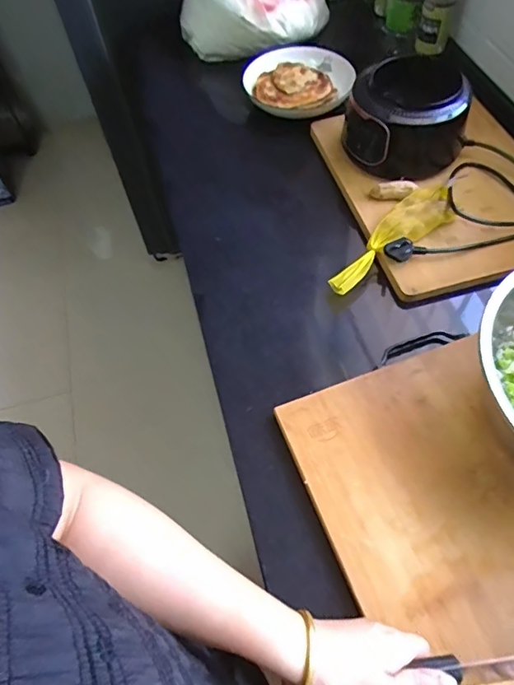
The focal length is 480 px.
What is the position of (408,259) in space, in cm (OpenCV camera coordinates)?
(20.7, -11.3, 65.9)

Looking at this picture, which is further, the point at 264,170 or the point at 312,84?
the point at 312,84

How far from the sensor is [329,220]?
2.289ft

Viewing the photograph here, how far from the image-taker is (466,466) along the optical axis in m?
0.506

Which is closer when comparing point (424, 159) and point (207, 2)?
point (424, 159)

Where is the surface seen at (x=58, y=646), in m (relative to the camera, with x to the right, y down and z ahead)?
(-0.077, 0.117, 0.187)

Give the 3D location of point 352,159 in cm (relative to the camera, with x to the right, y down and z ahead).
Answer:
(15.4, -29.7, 78.5)

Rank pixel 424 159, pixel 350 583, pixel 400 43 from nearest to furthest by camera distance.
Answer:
pixel 350 583 < pixel 424 159 < pixel 400 43

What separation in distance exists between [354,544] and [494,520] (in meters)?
0.142

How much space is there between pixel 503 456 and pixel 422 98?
1.906ft

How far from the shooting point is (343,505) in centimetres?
49.1

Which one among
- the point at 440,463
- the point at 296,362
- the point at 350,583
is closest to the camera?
the point at 350,583

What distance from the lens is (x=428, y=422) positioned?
534 mm

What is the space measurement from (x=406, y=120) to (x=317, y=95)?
20.4 centimetres

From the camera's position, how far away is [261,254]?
65.7 centimetres

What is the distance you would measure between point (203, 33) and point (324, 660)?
3.325ft

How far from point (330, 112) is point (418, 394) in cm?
54.2

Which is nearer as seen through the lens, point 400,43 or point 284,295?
point 284,295

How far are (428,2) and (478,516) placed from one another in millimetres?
842

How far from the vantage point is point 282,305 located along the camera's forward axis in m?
0.645

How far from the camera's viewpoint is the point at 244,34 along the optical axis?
0.936m

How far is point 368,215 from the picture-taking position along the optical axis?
0.726m

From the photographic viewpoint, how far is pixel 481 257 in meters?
0.663
